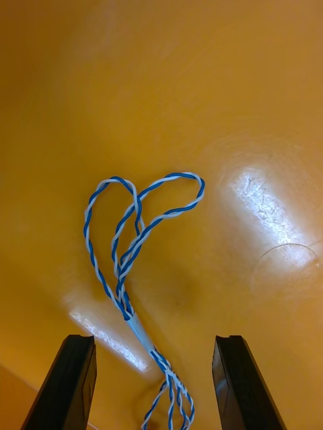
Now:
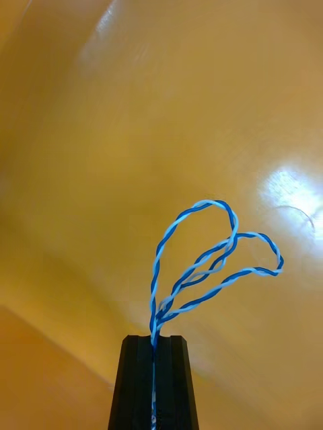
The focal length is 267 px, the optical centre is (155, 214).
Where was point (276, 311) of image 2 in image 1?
[264, 347]
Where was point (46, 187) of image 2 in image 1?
[18, 190]
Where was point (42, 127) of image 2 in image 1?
[19, 114]
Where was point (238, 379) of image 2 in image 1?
[213, 411]
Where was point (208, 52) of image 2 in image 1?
[245, 55]
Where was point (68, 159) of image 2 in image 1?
[51, 160]
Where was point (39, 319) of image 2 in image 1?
out of view
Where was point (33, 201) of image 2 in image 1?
out of view
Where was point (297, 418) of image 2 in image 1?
out of view
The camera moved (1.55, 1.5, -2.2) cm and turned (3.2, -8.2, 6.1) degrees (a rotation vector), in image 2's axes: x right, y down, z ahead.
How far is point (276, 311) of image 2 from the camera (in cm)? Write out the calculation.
Match in image 1: (264, 347)
Lens distortion: small
Without the rotation = (264, 347) rotated by (-3.2, 8.2, -6.1) degrees = (332, 362)
Shift in x = 332 - 276 = 56 px
Pixels from centre = 332 - 155 = 177 px
Depth = (focal length * move right - pixels from centre * move ahead) / shift = (267 * 1.55 - 177 * (-2.2)) / 56 = (413.85 - (-389.4)) / 56 = 803.25 / 56 = 14.3 cm
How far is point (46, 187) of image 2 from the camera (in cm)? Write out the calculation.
Match in image 1: (18, 190)
Lens distortion: small
Without the rotation = (18, 190) rotated by (-3.2, 8.2, -6.1) degrees = (63, 218)
Shift in y = 218 - 187 = 31 px
Pixels from centre = 218 - 214 = 4 px
Depth = (focal length * move down - pixels from centre * move ahead) / shift = (267 * 1.5 - 4 * (-2.2)) / 31 = (400.5 - (-8.8)) / 31 = 409.3 / 31 = 13.2 cm
